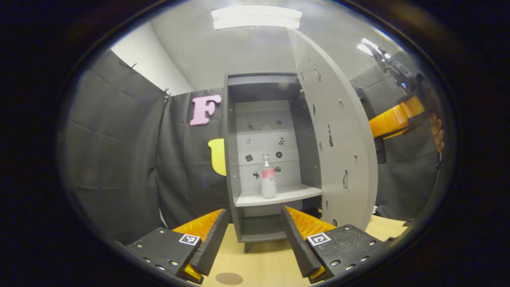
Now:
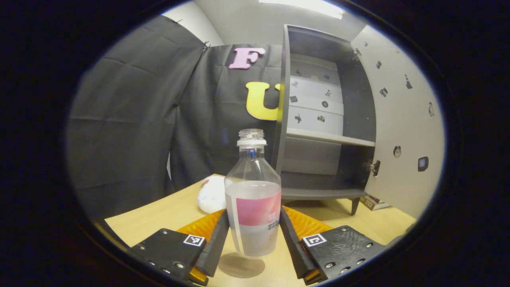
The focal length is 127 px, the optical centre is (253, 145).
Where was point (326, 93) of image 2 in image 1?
[280, 142]
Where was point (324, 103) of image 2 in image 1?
[278, 154]
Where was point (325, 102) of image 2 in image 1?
[279, 152]
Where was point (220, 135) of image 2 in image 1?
[197, 193]
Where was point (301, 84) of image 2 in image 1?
[254, 139]
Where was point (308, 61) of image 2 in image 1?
[259, 109]
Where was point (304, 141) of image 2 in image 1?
hidden
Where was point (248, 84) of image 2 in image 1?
[209, 142]
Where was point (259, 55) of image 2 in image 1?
[216, 104]
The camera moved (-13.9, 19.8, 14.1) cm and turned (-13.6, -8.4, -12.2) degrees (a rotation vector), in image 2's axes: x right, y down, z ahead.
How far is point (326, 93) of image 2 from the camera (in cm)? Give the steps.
Same point in image 1: (280, 142)
Lens distortion: too large to triangulate
Estimated depth ≈ 62.1 cm
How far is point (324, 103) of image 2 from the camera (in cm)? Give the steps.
Same point in image 1: (278, 154)
Lens distortion: too large to triangulate
Estimated depth ≈ 62.4 cm
